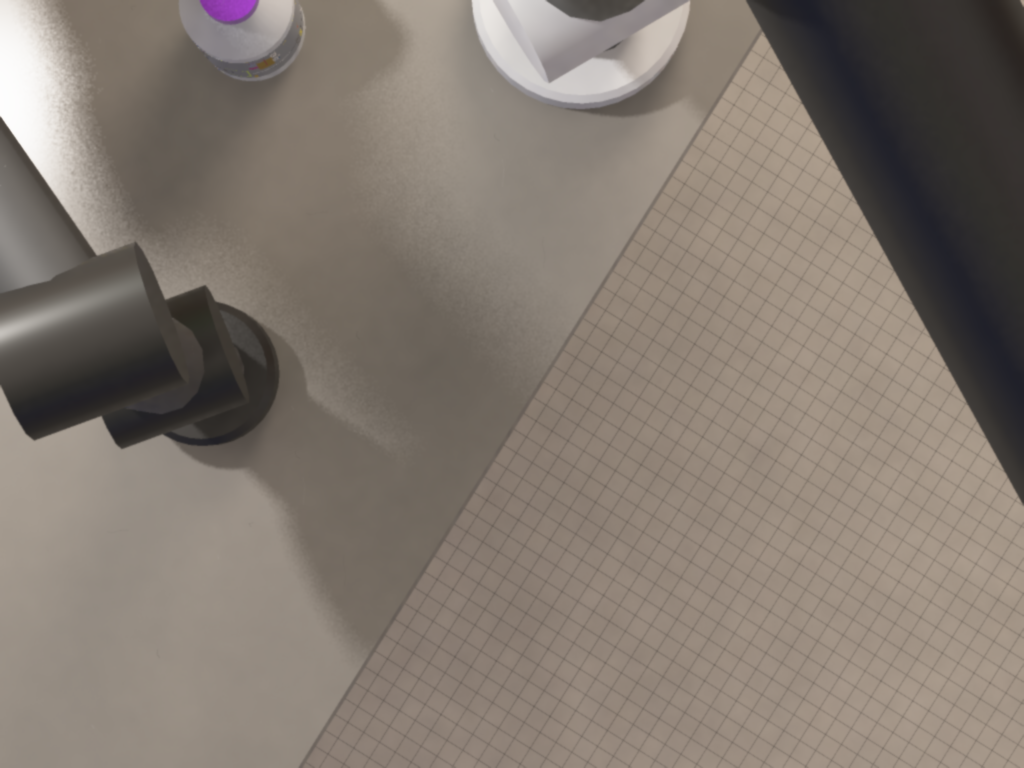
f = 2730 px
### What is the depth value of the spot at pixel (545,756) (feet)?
~7.2 ft

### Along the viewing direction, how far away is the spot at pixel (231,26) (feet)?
~4.6 ft

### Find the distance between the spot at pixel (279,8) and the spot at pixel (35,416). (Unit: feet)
~1.3 ft

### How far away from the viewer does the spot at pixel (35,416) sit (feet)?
~3.5 ft

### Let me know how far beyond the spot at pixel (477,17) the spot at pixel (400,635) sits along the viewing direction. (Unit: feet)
~2.4 ft

